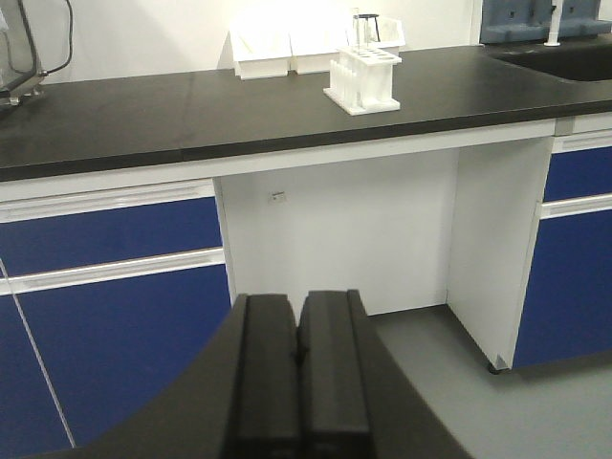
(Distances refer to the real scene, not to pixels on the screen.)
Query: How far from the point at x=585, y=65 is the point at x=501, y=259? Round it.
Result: 72 cm
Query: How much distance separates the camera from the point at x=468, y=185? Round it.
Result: 130 cm
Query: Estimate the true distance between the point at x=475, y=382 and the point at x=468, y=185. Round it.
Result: 53 cm
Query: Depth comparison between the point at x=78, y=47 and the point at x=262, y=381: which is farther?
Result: The point at x=78, y=47
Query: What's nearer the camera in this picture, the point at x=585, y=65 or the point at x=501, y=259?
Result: The point at x=501, y=259
